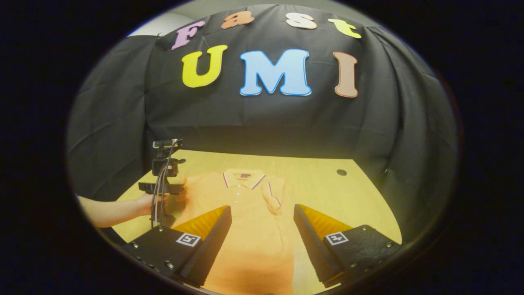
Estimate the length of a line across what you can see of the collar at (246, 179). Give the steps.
Real size ≈ 15.5 cm
Edges: (223, 178), (261, 180)
Apparent size = √((261 − 223)² + (180 − 178)²) = 38 px
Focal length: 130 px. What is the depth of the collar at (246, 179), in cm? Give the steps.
Distance from the camera = focal length × real size / apparent size = 130 × 15.5 / 38 = 53.0 cm
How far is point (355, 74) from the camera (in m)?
0.446
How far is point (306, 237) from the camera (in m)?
0.089
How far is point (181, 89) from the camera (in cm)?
62.1
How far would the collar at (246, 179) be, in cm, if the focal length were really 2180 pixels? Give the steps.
Distance from the camera = focal length × real size / apparent size = 2180 × 15.5 / 38 = 889.2 cm
